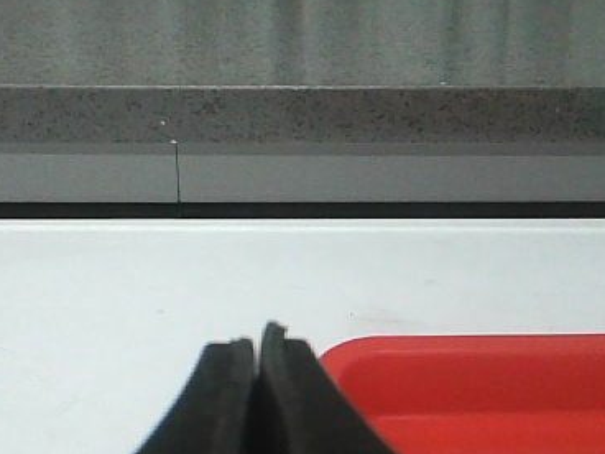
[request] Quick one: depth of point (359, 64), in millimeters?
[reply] 564 millimeters.
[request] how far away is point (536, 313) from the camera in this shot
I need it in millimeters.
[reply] 469 millimeters.
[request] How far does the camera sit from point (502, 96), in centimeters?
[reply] 52.5 centimeters.
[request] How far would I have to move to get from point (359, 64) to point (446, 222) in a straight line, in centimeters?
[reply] 12.5 centimeters.
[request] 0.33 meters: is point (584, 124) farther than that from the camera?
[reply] Yep.
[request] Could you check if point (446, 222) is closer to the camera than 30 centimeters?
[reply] Nope.
